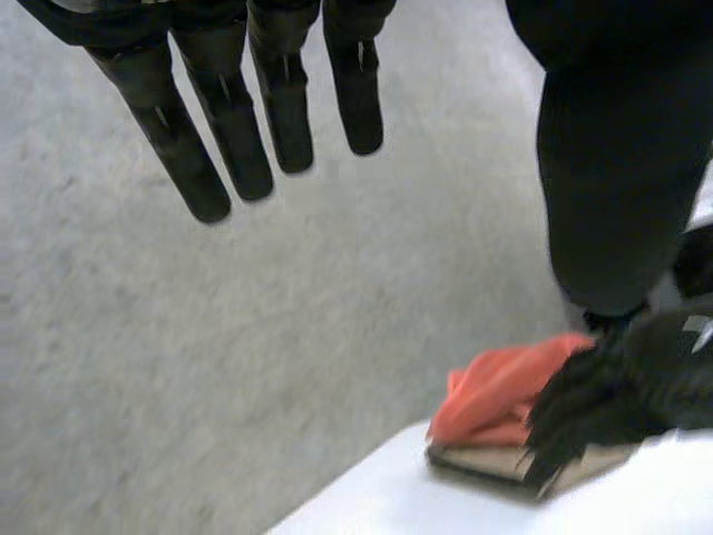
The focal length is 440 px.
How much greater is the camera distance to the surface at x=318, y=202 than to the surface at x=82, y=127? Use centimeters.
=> It's 27.0 cm farther away.
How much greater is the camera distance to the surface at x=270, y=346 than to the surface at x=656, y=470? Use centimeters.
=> It's 31.2 cm farther away.
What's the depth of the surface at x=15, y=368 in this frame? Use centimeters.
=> Estimated at 51.2 cm.
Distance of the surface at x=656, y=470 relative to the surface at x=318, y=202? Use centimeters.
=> It comes to 70.4 cm.
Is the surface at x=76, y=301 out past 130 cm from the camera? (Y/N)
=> N
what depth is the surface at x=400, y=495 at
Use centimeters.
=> Close to 58.7 cm.
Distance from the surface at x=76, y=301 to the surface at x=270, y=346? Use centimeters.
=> It comes to 29.3 cm.
